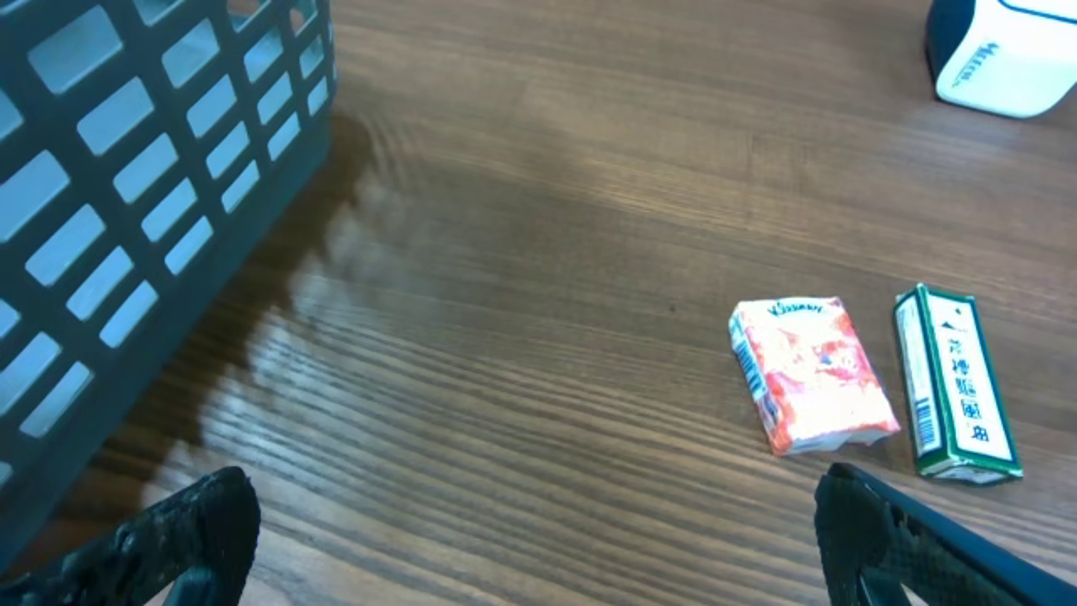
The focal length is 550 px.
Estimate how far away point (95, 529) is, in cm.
21.2
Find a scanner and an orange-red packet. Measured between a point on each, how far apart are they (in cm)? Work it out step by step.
Scanner: pixel (1007, 49), depth ≈ 37.9 cm
Orange-red packet: pixel (813, 374), depth ≈ 24.6 cm
Gap across the image ≈ 29.3 cm
Depth gap = 37.9 - 24.6 = 13.3 cm
Straight-line distance = √(gap across the image² + depth gap²) = √(29.3² + 13.3²) = 32.2 cm
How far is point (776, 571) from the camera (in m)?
0.227
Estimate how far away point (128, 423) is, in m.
0.234
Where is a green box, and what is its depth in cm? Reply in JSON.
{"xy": [953, 379], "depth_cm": 25.4}
